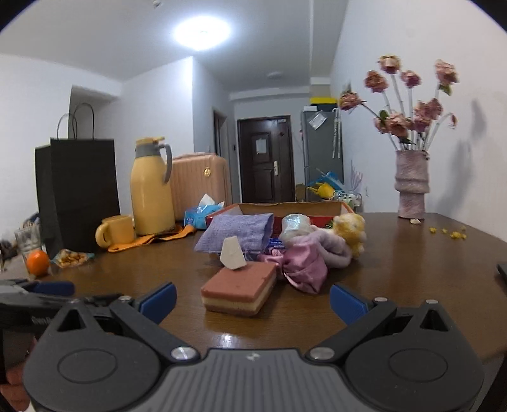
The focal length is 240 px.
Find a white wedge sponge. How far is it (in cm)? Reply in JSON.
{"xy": [233, 253], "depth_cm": 32.1}
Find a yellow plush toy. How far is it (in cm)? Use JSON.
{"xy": [350, 229], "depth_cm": 34.7}
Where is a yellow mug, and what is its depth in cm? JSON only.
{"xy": [115, 229], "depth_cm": 56.6}
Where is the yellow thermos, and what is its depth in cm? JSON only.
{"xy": [151, 190], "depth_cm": 66.5}
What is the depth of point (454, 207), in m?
0.646
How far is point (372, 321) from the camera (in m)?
0.070
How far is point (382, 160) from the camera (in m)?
1.466
